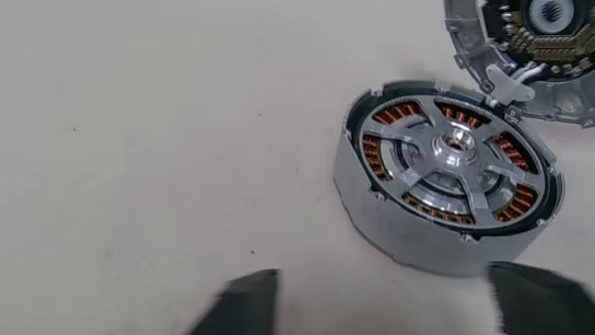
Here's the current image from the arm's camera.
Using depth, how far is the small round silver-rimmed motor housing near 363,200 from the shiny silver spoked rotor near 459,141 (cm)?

4.7 cm

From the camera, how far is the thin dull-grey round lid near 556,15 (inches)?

6.4 in

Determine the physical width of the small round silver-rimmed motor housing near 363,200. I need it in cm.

8.6 cm

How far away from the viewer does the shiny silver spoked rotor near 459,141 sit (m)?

0.169 m

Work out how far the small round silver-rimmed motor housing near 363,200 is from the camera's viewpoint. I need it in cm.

15.7 cm

